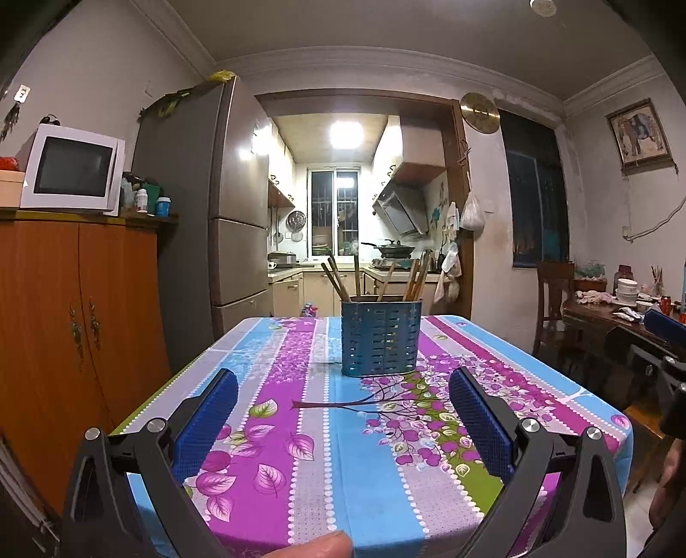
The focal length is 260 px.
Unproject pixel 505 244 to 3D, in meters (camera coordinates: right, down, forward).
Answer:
(1.169, -0.338, 1.606)

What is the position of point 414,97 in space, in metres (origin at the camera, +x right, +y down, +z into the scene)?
(0.515, -1.384, 1.451)

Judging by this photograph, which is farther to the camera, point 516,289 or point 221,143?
point 516,289

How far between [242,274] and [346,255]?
2874 mm

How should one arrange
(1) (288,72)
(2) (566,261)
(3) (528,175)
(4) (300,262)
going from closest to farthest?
(1) (288,72)
(3) (528,175)
(2) (566,261)
(4) (300,262)

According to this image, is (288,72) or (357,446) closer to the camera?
(357,446)

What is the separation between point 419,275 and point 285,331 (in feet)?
1.406

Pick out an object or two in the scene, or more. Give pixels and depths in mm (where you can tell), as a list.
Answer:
- fridge [215,206]: 920 mm
- blue slotted utensil holder [380,337]: 462 mm
- orange cabinet [64,344]

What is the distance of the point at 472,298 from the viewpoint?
163.9 cm

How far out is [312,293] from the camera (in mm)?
3405

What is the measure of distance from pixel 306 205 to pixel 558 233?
3.259 meters

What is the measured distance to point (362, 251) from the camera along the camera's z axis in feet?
12.698

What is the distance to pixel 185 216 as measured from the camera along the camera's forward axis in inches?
36.83

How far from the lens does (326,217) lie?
3856mm

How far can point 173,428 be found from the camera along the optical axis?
2.57 inches

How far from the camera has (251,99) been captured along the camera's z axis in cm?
102.0

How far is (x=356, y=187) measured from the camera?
3775mm

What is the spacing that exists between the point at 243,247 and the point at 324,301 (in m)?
2.303
